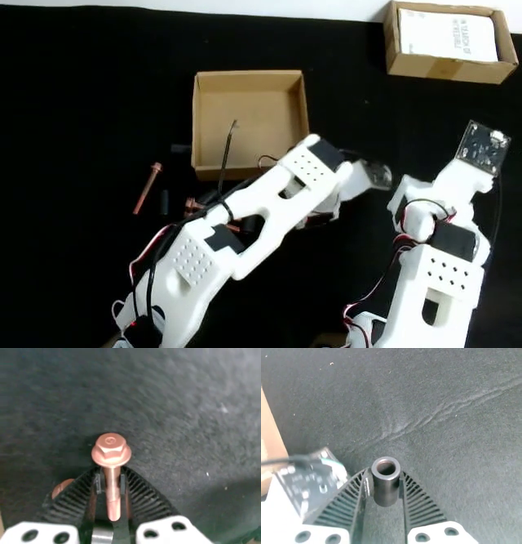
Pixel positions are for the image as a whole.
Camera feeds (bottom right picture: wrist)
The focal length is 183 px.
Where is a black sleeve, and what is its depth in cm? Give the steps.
Location: (383, 492)
Endpoints: (374, 483), (399, 480)
Apparent size = sqrt((399 - 374)**2 + (483 - 480)**2) = 25 px
Actual size ~ 1.7 cm
Distance = focal length * actual size / apparent size = 183 * 1.7 / 25 = 12.4 cm
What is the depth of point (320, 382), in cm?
25.1
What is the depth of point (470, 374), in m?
0.241
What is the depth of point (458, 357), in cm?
24.9
